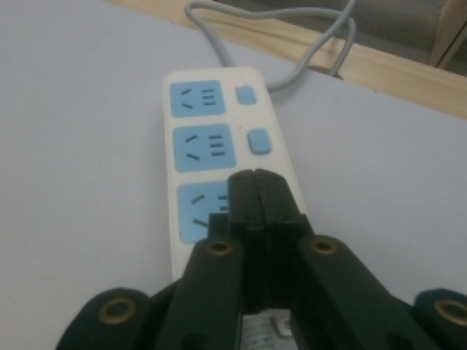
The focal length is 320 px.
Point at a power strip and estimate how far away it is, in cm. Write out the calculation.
Pixel: (225, 140)
Opposite edges: (168, 175), (291, 166)
Size in the image = √((291 − 168)² + (175 − 166)²) = 123 px
Actual size ≈ 6.9 cm
Depth = focal length × actual size ÷ size in the image = 320 × 6.9 ÷ 123 = 18.0 cm
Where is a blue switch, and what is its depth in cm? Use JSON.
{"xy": [259, 142], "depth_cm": 18.6}
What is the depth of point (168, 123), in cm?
19.5
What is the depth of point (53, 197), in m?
0.196
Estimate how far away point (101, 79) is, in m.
0.262
